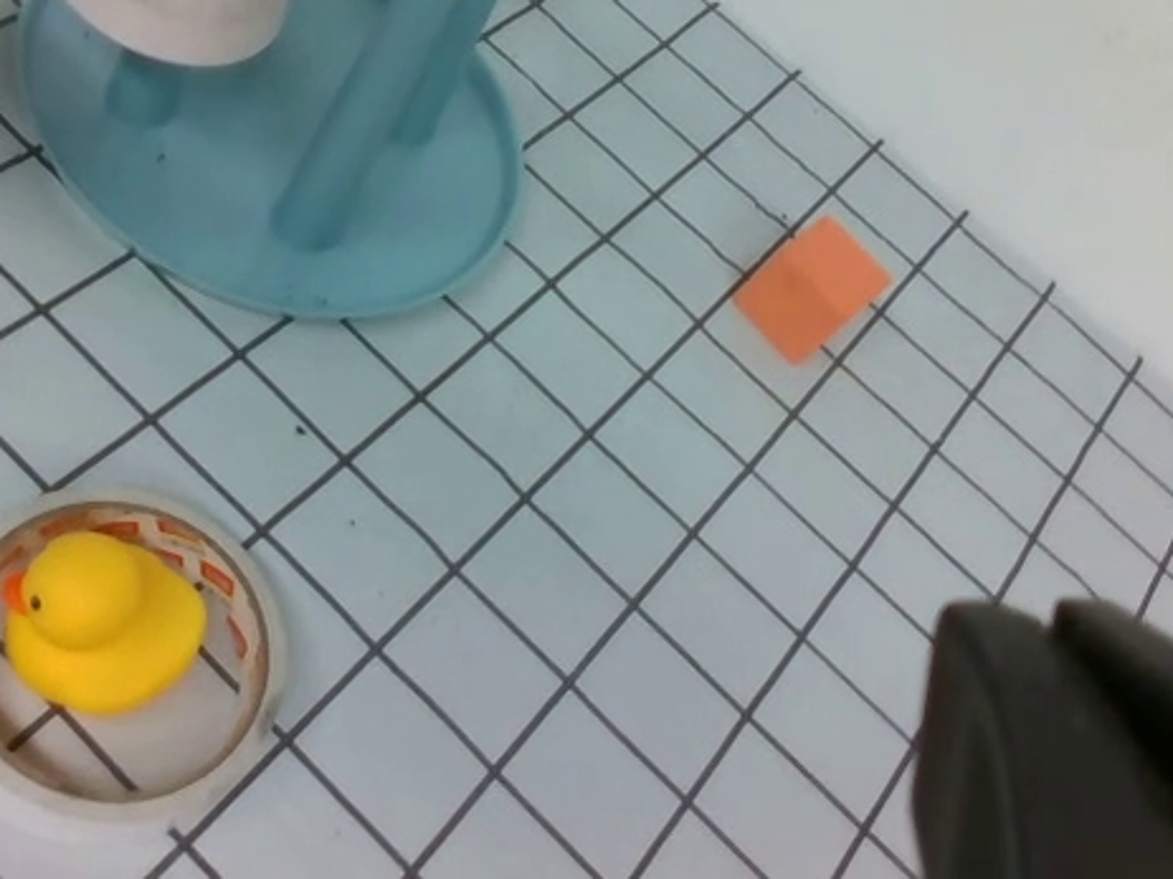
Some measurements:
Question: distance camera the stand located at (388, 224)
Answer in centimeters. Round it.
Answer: Depth: 53 centimeters.

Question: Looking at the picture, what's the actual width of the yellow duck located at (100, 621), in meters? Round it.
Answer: The yellow duck located at (100, 621): about 0.04 meters.

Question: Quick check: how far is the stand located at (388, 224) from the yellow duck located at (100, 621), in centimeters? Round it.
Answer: My estimate is 20 centimeters.

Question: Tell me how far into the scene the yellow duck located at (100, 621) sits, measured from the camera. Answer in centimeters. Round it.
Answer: Its depth is about 37 centimeters.

